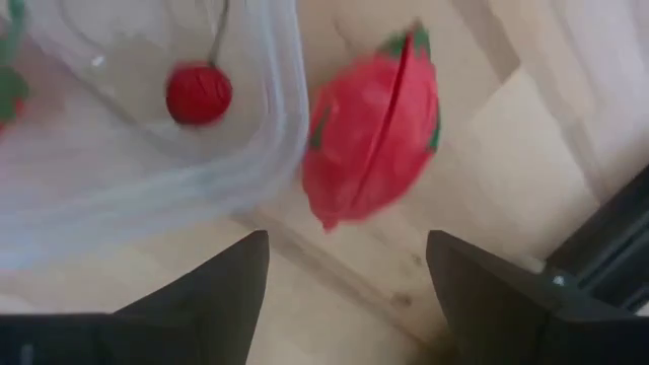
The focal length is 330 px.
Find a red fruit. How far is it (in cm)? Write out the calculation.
Position in the image: (199, 86)
Edges: (166, 94), (231, 94)
Apparent size = 231 - 166 = 65 px
True size: about 2.3 cm
Distance from the camera = focal length * true size / apparent size = 330 * 2.3 / 65 = 11.7 cm
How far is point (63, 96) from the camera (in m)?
0.118
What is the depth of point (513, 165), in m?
0.179
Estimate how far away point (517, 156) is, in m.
0.178
